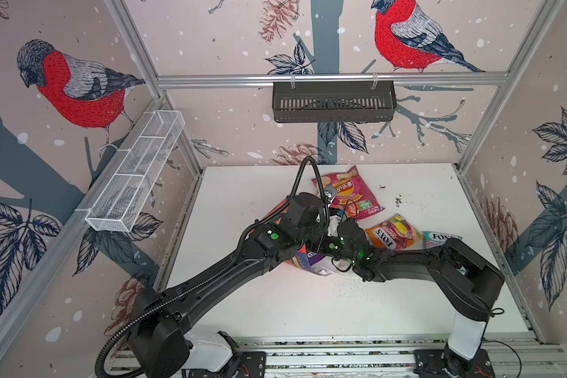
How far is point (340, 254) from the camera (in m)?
0.768
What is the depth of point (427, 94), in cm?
101.3
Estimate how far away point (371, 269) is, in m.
0.676
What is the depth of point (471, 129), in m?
1.129
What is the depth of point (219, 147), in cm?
119.7
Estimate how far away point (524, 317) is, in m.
0.849
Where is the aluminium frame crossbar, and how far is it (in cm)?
(161, 82), 94.2 cm
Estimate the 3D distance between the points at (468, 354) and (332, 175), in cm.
73.4
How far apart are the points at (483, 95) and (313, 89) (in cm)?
62.0
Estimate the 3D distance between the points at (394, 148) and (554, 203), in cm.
58.8
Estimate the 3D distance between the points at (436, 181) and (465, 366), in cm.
72.8
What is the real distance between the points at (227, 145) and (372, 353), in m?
0.945
